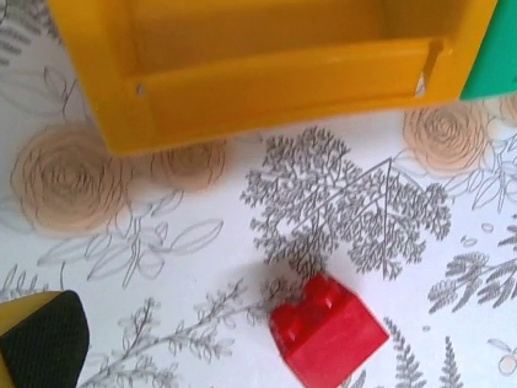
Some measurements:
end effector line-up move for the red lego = right: 0.01m, down: 0.05m
